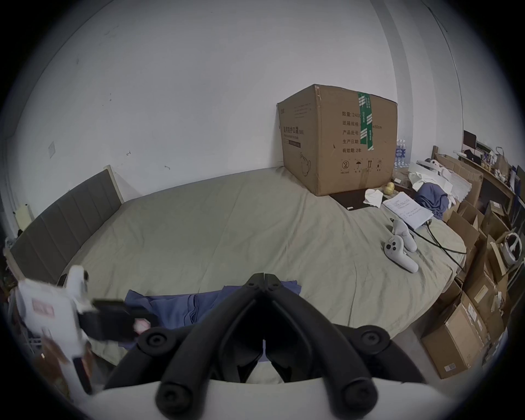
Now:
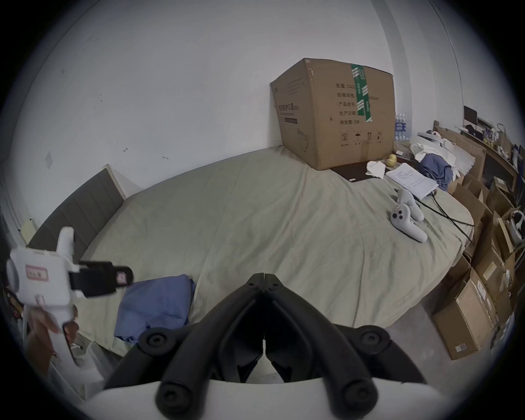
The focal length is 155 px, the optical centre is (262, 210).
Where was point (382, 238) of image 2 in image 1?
[375, 268]
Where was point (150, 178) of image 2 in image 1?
[150, 186]
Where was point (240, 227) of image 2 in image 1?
[238, 249]
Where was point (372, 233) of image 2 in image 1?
[366, 263]
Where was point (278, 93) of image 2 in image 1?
[284, 114]
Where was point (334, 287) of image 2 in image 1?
[326, 314]
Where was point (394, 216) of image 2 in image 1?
[388, 247]
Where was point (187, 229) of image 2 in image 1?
[185, 245]
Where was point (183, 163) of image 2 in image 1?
[184, 175]
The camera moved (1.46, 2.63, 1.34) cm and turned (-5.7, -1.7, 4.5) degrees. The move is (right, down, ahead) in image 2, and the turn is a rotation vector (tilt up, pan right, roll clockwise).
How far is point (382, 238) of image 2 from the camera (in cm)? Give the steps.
Match in image 1: (375, 268)
Lens distortion: too large to triangulate
Depth ≈ 30.7 cm
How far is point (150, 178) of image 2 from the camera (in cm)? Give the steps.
Match in image 1: (150, 186)
Lens distortion: too large to triangulate
Depth ≈ 109.1 cm
